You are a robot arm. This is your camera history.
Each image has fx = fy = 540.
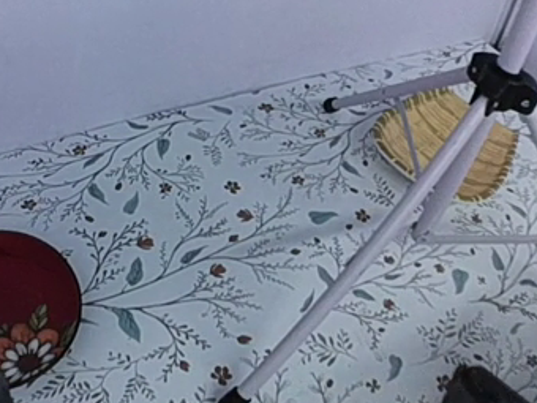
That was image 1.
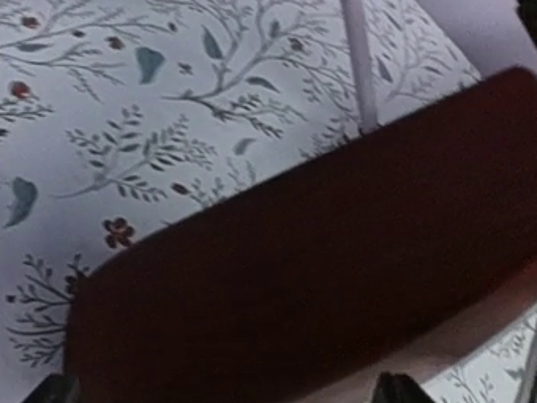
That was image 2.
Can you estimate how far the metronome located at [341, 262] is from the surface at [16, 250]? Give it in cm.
16.0 centimeters

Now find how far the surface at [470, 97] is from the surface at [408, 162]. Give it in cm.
2.0 centimeters

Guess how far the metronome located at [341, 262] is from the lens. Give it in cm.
12.5 centimeters

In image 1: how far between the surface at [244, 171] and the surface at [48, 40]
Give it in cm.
25.0 centimeters

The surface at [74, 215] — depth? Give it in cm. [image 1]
51.0 centimeters

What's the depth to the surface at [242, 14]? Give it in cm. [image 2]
40.6 centimeters

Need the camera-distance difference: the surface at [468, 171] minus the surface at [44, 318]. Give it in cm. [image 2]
-10.6 centimeters

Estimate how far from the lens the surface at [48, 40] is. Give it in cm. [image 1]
48.0 centimeters

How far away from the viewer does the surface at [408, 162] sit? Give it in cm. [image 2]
11.9 centimeters

